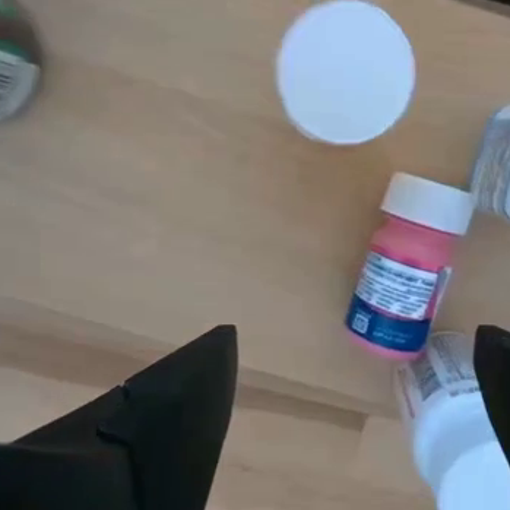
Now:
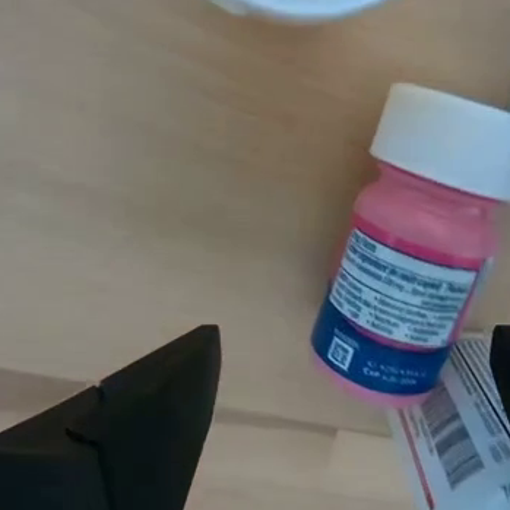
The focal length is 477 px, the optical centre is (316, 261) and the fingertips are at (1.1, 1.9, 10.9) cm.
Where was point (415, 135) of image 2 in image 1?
[403, 197]
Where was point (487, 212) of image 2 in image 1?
[446, 240]
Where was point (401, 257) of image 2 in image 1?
[395, 264]
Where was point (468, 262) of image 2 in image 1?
[433, 267]
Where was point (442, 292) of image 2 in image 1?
[418, 284]
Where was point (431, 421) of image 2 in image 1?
[418, 376]
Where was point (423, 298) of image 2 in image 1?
[407, 287]
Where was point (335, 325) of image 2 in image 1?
[357, 306]
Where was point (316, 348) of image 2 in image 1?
[345, 322]
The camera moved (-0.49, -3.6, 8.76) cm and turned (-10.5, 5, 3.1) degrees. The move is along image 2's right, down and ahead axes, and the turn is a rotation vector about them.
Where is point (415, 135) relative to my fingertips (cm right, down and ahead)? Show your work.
Same point in image 1: (403, 197)
Lens distortion: small
Without the rotation = (403, 197) rotated by (10.5, -5, -3.1) degrees = (357, 102)
Parallax in x = 357 - 415 = -58 px
Pixels from centre = 357 - 316 = 41 px
Depth = (focal length × move right - pixels from centre × move ahead) / parallax = (477 × (-0.49) - 41 × 8.76) / (-58) = (-233.73 - 359.16) / (-58) = -592.89 / (-58) = 10.2 cm
Right of the camera = (x - centre x) × depth / focal length = (415 - 316) × 10.2 / 477 = 2.1 cm
Down from the camera = (y - centre y) × depth / focal length = (135 - 261) × 10.2 / 477 = -2.7 cm
Offset = (right, down, depth) - fingertips = (2.1, -2.7, 10.2) - (1.1, 1.9, 10.9) = (1.0, -4.6, -0.7) cm
Between the fingers? no
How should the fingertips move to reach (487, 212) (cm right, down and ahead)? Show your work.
Same point in image 1: (446, 240)
Lens distortion: small
Without the rotation = (446, 240) rotated by (10.5, -5, -3.1) degrees = (401, 146)
Parallax in x = 401 - 487 = -86 px
Pixels from centre = 401 - 316 = 85 px
Depth = (focal length × move right - pixels from centre × move ahead) / parallax = (477 × (-0.49) - 85 × 8.76) / (-86) = (-233.73 - 744.6) / (-86) = -978.33 / (-86) = 11.4 cm
Right of the camera = (x - centre x) × depth / focal length = (487 - 316) × 11.4 / 477 = 4.1 cm
Down from the camera = (y - centre y) × depth / focal length = (212 - 261) × 11.4 / 477 = -1.2 cm
Offset = (right, down, depth) - fingertips = (4.1, -1.2, 11.4) - (1.1, 1.9, 10.9) = (3.0, -3.1, 0.5) cm
Between the fingers? no
